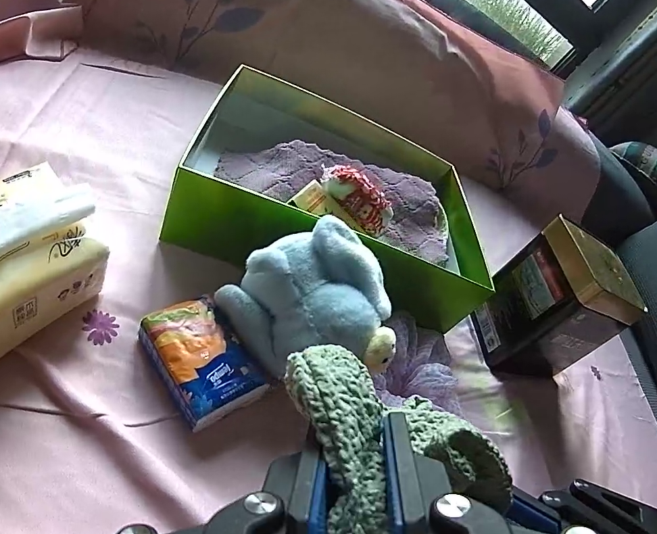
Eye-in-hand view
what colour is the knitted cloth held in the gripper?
light green
How far back from the lens is the spot at (495, 122)?
66.2 centimetres
I want to know how far the green box @ (228, 223) is from the spot at (330, 420).
21.5 centimetres
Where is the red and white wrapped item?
It's on the folded purple cloth inside the open box.
Is the green box @ (228, 223) located more distant from the camera compared to the spot at (367, 40)? (Y/N)
N
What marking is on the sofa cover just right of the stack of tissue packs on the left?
There's a small purple flower printed on it.
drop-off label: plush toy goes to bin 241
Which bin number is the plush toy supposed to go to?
bin 241
Say which is more distant from the camera: the spot at (654, 140) or the spot at (83, 204).
the spot at (654, 140)
